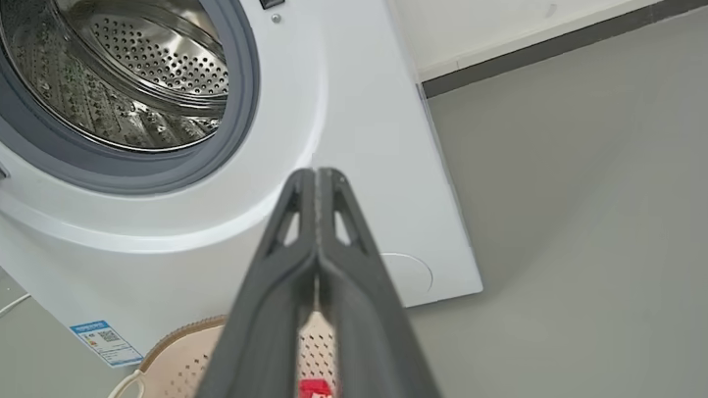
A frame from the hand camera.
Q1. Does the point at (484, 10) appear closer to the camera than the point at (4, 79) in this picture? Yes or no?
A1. No.

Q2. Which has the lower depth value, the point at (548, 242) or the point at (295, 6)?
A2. The point at (295, 6).

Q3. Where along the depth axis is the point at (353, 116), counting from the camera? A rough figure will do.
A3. 19 inches.

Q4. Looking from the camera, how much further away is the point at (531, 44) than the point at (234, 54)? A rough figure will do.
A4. 23 inches.

